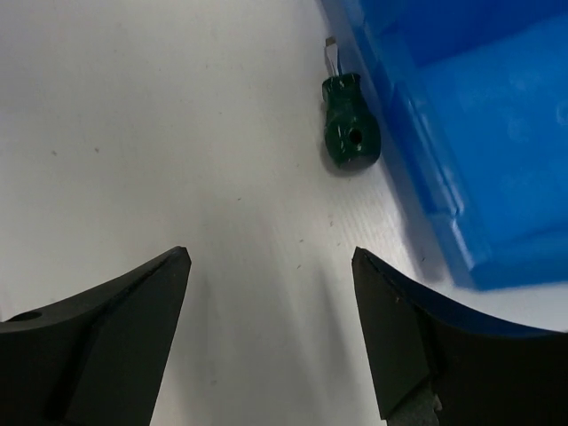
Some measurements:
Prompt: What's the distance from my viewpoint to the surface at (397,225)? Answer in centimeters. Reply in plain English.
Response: From the viewpoint of this photo, the surface at (397,225) is 22 cm away.

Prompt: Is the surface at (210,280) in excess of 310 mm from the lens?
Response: No

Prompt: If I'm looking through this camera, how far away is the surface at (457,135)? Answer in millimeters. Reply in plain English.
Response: Relative to the camera, the surface at (457,135) sits at a depth of 222 mm.

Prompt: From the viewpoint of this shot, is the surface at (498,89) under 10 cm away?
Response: No

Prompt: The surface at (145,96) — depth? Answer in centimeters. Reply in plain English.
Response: The camera is separated from the surface at (145,96) by 25 cm.

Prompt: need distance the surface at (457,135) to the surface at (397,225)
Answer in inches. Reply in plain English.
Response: The distance separating the surface at (457,135) and the surface at (397,225) is roughly 3 in.

